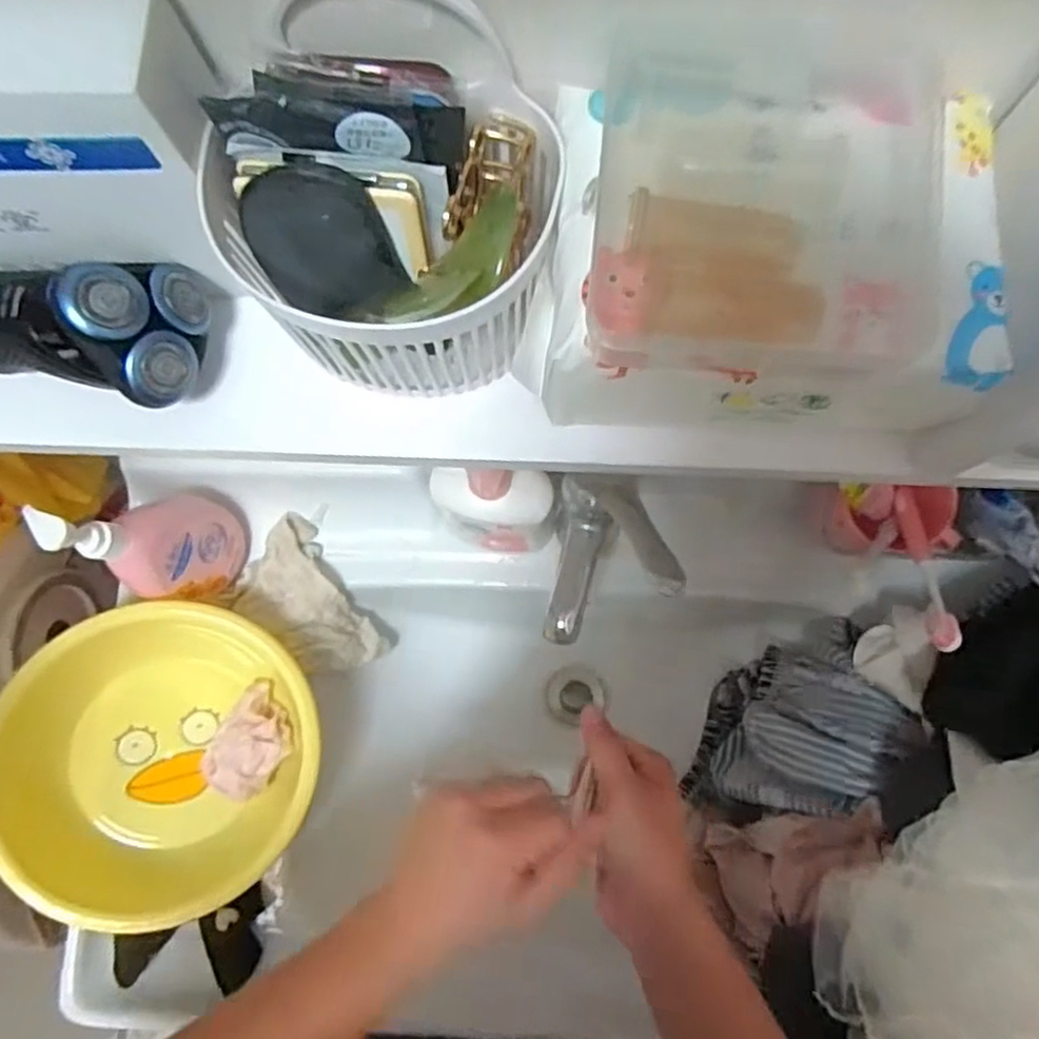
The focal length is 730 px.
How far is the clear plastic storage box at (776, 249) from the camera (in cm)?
25.8
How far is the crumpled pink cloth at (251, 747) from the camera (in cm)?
60.1
